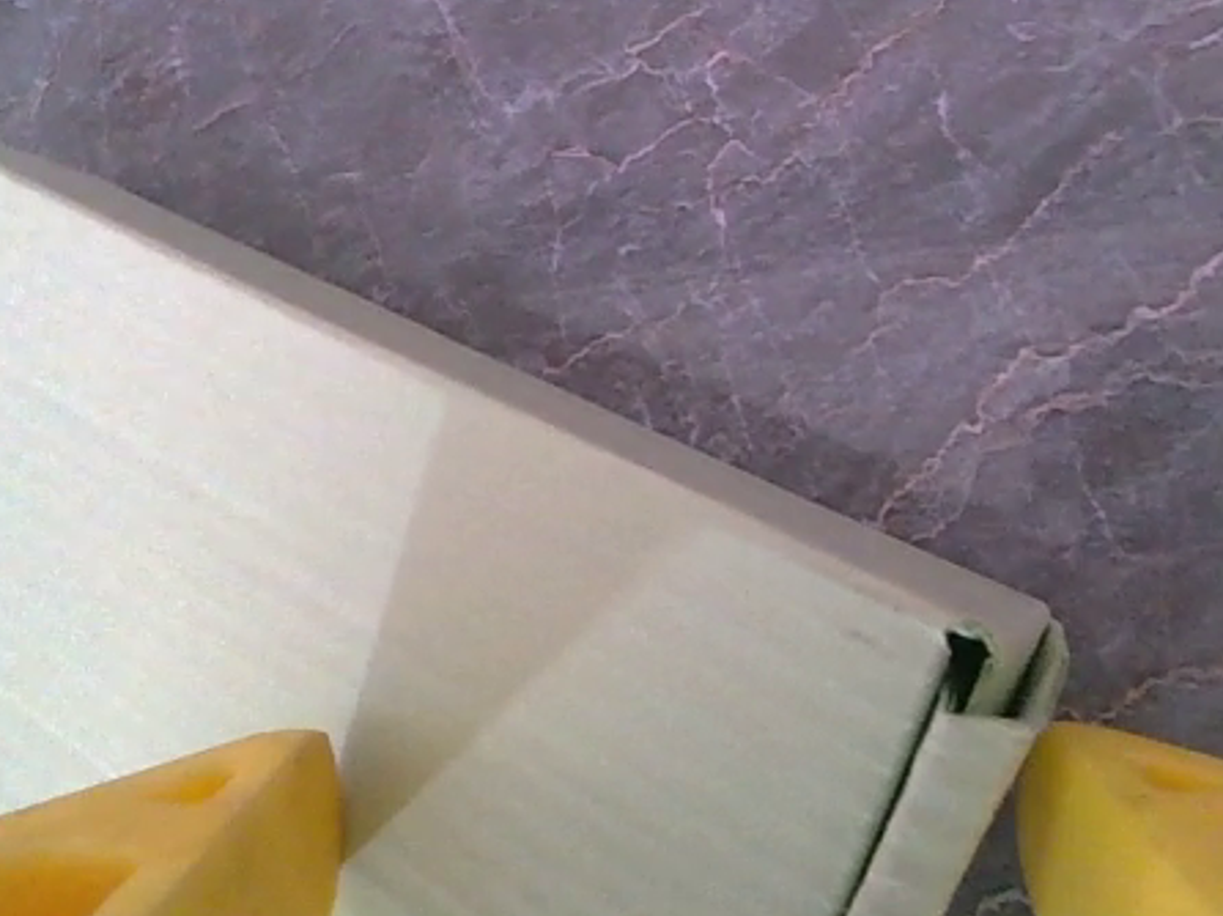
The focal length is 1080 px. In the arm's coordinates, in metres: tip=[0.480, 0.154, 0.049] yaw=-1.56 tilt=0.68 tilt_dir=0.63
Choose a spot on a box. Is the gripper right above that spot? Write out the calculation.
Box: at (143, 497)
Going straight down, the gripper lands at: (678, 775)
Gap right in the picture ≈ -0.055 m
Gap up in the picture ≈ 0.023 m
Picture right, in the arm's axes = (cos(yaw), sin(yaw)) = (cos(-1.56), sin(-1.56)) = (0.011, -1.000)
Picture up, in the arm's axes = (-sin(yaw), cos(yaw)) = (1.000, 0.011)
Move = gap right × picture right + gap up × picture up = -0.055 × (0.011, -1.000) + 0.023 × (1.000, 0.011) = (0.022, 0.055) m
Goal = tip + move = (0.480, 0.154) + (0.022, 0.055) = (0.502, 0.209) m
Length of the move = √(0.022² + 0.055²) = 0.059 m
Lined up (within 0.02 m)? 0.059 ≥ 0.02, so no
